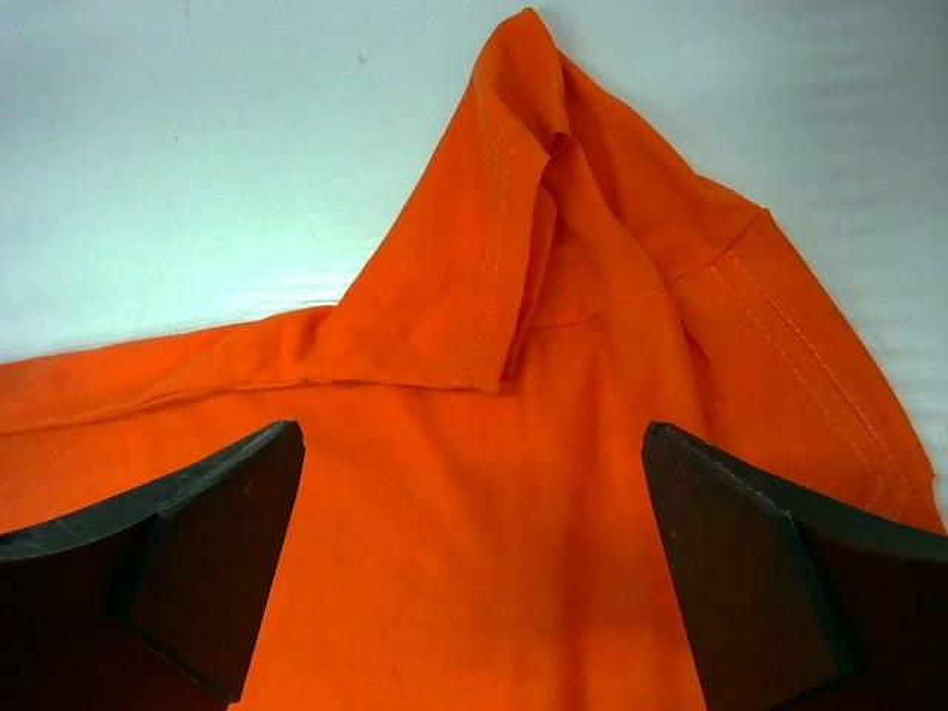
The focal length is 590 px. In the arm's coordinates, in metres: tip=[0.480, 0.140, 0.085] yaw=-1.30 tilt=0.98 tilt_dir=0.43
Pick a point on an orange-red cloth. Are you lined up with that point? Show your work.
Orange-red cloth: at (565, 292)
Where the gripper would land, going straight down: (523, 428)
Offset right in the picture ~ 0.018 m
Offset up in the picture ~ 0.054 m
Picture right, in the arm's axes = (cos(yaw), sin(yaw)) = (cos(-1.30), sin(-1.30)) = (0.267, -0.964)
Picture up, in the arm's axes = (-sin(yaw), cos(yaw)) = (0.964, 0.267)
Move = offset right * picture right + offset up * picture up = 0.018 * (0.267, -0.964) + 0.054 * (0.964, 0.267) = (0.057, -0.003) m
Target = tip + move = (0.480, 0.140) + (0.057, -0.003) = (0.537, 0.137) m
Distance to move = sqrt(0.057**2 + (-0.003)**2) = 0.057 m
Lined up (within 0.02 m)? 0.057 >= 0.02, so no
